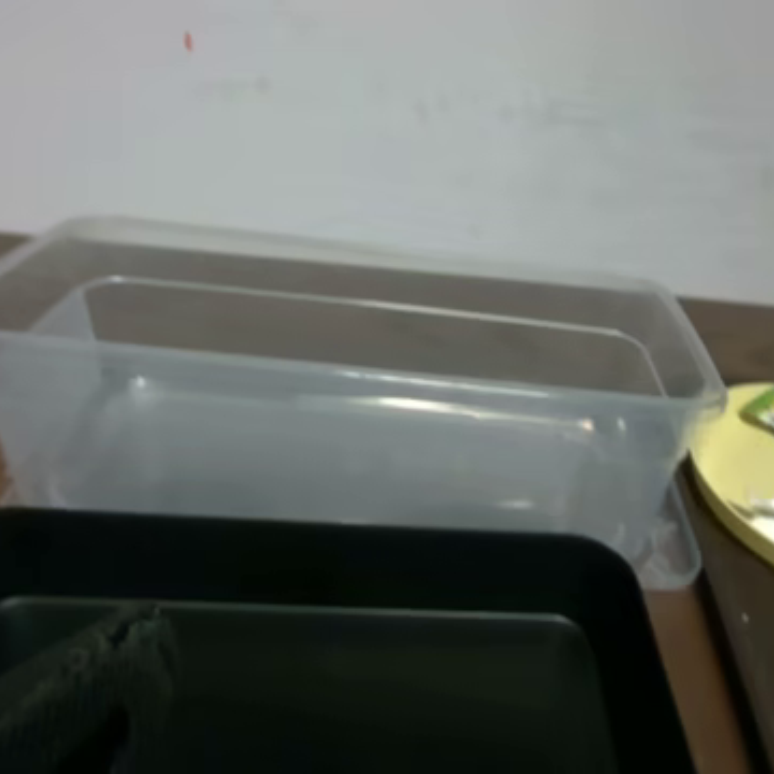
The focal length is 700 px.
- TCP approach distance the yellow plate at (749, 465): 286 mm
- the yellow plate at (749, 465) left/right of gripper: Right
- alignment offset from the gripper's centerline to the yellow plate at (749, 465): 159 mm right; 154 mm down
